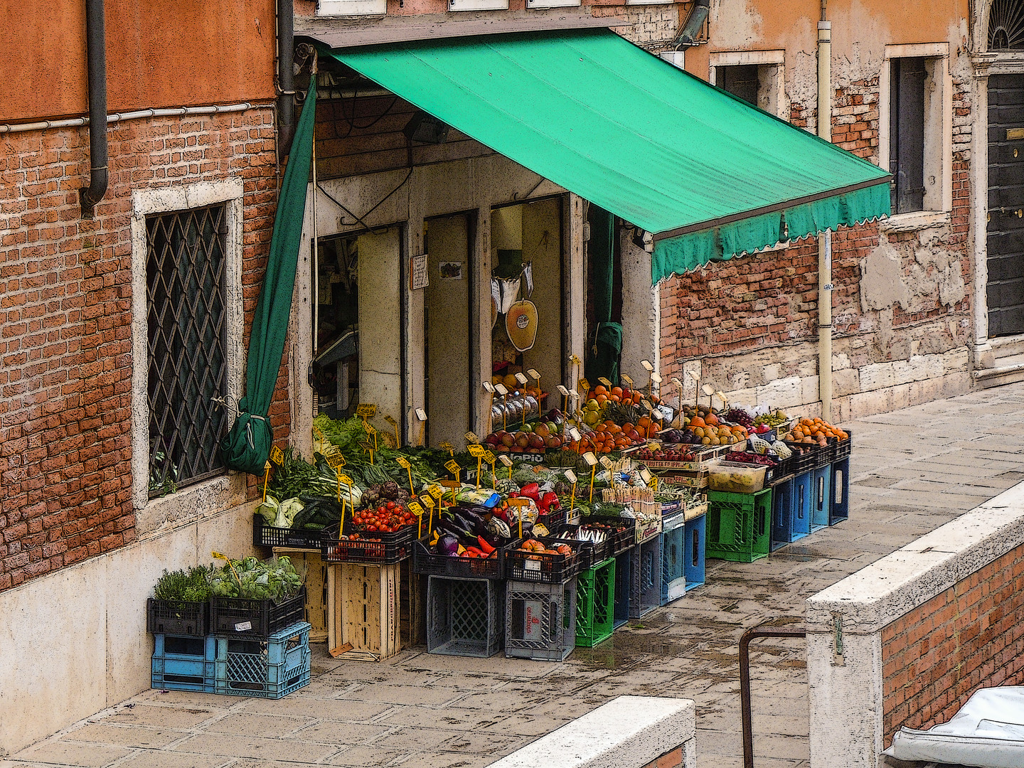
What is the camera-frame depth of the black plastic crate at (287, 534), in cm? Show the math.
Edges: (253, 529), (321, 533)
Real size across the line of sight ~ 38.7 cm
Size in pixels = sqrt((321 - 253)**2 + (533 - 529)**2) = 68 px
Focal length ~ 3090 px
Distance from the camera = focal length * real size / size in pixels = 3090 * 38.7 / 68 = 1758.6 cm
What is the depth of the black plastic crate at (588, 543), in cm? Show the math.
Edges: (555, 536), (610, 536)
Real size across the line of sight ~ 30.4 cm
Size in pixels = 610 - 555 = 55 px
Distance from the camera = focal length * real size / size in pixels = 3090 * 30.4 / 55 = 1707.9 cm
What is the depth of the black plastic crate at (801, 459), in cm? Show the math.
Edges: (783, 460), (816, 460)
Real size across the line of sight ~ 22.7 cm
Size in pixels = 816 - 783 = 33 px
Distance from the camera = focal length * real size / size in pixels = 3090 * 22.7 / 33 = 2125.5 cm
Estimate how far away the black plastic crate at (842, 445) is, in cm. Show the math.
Edges: (848, 430), (838, 460)
Real size across the line of sight ~ 23.5 cm
Size in pixels = sqrt((848 - 838)**2 + (460 - 430)**2) = 32 px
Distance from the camera = focal length * real size / size in pixels = 3090 * 23.5 / 32 = 2269.2 cm
